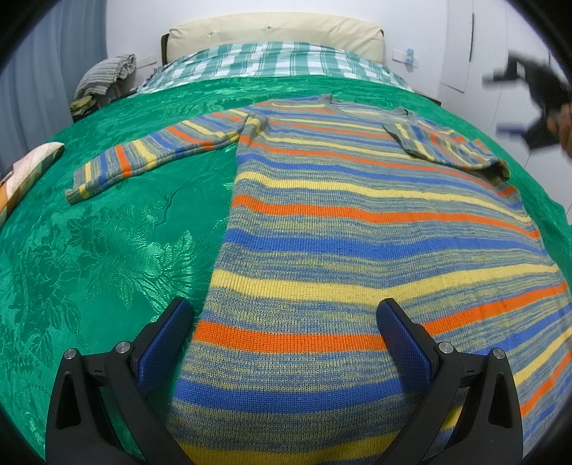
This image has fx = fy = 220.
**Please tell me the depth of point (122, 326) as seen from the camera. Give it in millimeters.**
85

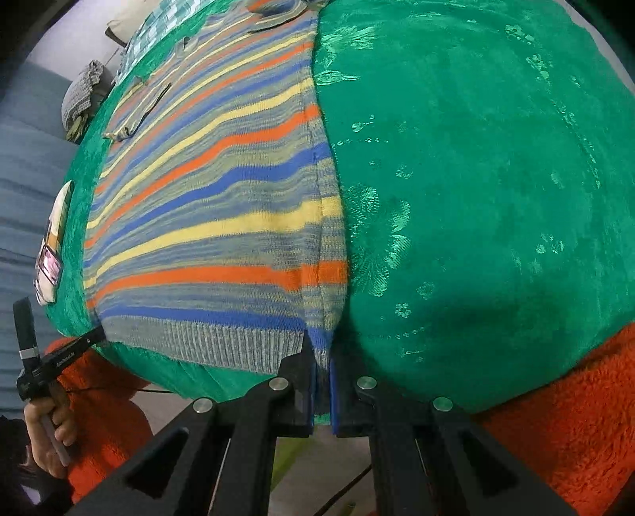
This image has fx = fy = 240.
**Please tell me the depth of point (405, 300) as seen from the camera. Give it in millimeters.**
99

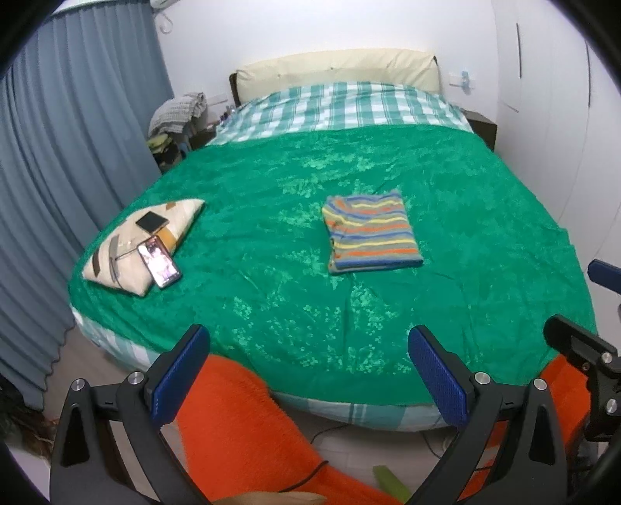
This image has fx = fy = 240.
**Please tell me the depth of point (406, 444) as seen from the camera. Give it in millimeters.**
529

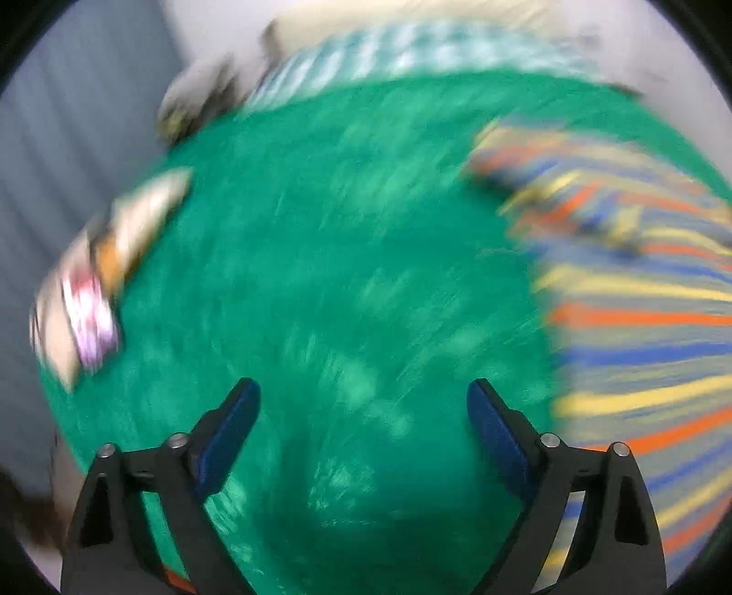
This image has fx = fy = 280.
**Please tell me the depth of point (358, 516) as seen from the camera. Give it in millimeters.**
105

